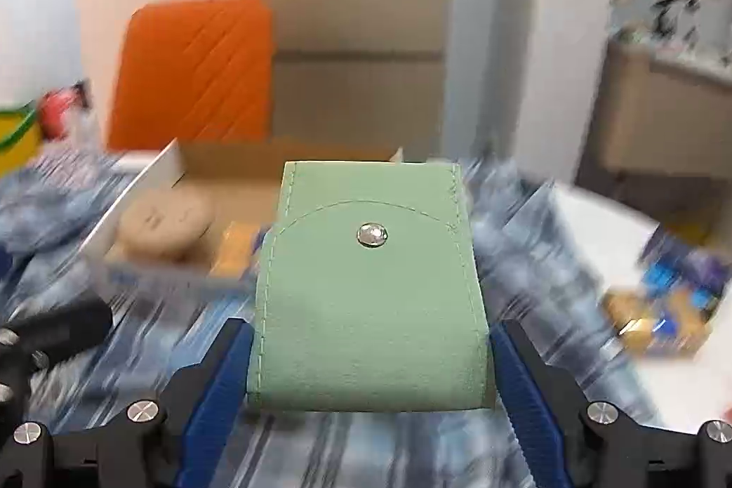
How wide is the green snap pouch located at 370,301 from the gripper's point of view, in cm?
Approx. 6.9 cm.
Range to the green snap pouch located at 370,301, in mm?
Approx. 125 mm.
